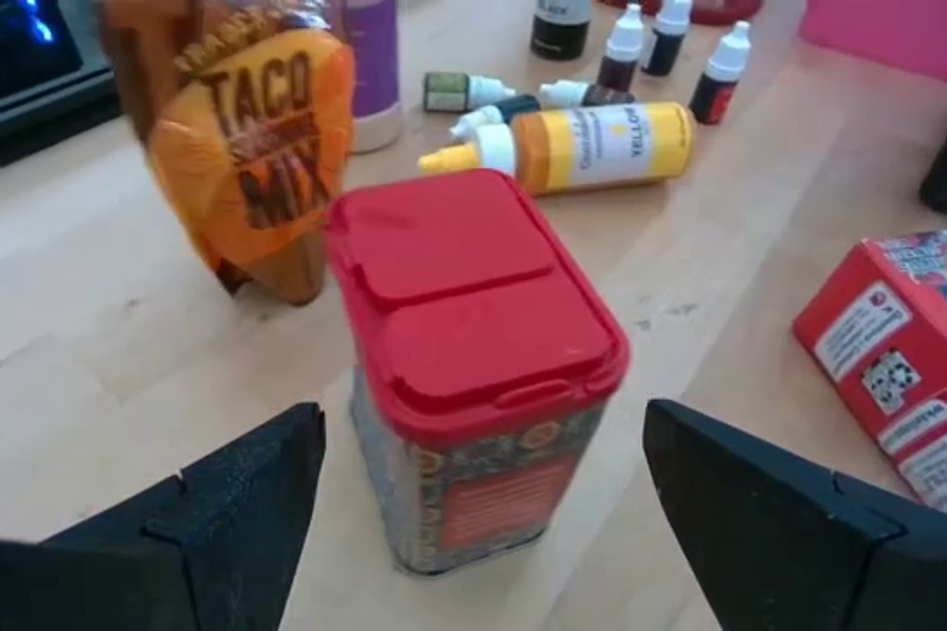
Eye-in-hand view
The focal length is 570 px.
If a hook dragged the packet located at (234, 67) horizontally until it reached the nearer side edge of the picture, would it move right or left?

left

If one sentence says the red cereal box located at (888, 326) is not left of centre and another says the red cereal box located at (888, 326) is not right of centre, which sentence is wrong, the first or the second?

the second

